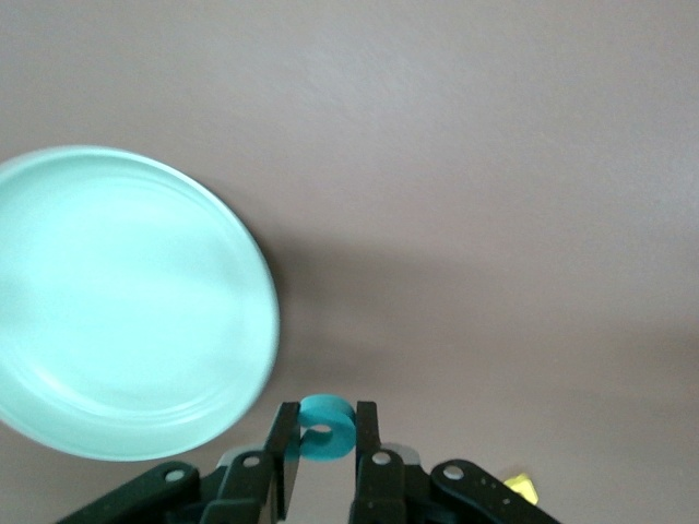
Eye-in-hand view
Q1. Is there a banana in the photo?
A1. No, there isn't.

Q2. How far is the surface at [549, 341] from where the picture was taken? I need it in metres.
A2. Its depth is about 0.30 meters.

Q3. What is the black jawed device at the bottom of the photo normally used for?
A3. It is used for gripping and picking up objects.

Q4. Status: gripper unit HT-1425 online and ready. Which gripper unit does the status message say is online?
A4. The gripper unit online is HT-1425.

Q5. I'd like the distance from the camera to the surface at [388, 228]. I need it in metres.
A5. The surface at [388, 228] sits about 0.27 meters away.

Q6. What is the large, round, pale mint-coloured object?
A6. It looks like a plate or shallow dish.

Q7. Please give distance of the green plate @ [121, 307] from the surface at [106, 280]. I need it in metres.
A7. I'd say 0.02 meters.

